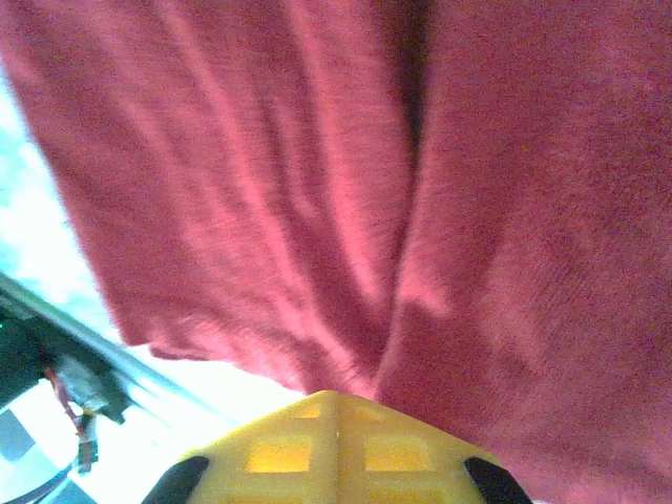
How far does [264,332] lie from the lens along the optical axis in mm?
139

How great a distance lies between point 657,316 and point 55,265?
250 mm

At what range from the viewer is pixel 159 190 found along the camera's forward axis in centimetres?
12.9

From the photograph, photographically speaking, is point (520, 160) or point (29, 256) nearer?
point (520, 160)

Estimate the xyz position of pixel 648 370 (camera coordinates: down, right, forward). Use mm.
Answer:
(21, 57, 75)

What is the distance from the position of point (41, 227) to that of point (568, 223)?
0.224m

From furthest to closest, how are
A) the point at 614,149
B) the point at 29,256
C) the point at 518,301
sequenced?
the point at 29,256
the point at 518,301
the point at 614,149

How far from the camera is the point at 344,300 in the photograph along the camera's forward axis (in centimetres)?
10.7

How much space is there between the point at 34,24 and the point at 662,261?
0.537ft

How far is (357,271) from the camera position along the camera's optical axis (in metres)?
0.101

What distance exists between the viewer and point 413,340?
0.323ft

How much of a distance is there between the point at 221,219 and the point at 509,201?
0.079 m

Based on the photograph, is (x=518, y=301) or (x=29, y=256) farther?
(x=29, y=256)

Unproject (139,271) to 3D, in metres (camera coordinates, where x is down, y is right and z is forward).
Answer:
(0.006, -0.077, 0.162)

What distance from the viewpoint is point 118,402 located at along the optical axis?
285 millimetres

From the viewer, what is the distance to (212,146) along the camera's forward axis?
0.106 meters

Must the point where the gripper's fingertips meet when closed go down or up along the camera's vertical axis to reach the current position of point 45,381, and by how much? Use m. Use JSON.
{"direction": "down", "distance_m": 0.058}

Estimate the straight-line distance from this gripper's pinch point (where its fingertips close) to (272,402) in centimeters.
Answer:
8.1

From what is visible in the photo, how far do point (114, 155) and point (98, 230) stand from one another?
43 mm

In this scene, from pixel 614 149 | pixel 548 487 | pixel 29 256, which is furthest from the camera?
pixel 29 256

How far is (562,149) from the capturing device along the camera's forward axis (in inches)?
2.51

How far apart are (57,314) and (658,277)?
30.4cm

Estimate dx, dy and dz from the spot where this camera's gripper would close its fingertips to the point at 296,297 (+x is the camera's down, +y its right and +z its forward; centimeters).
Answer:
(-2.4, -1.2, 2.5)

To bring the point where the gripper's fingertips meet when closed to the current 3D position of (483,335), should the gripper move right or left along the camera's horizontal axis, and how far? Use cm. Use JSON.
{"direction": "right", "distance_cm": 3.2}

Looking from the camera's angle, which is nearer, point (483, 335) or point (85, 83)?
point (483, 335)

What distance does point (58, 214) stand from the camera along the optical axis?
0.180m

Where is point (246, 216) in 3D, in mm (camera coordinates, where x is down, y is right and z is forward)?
(-11, -24, 113)
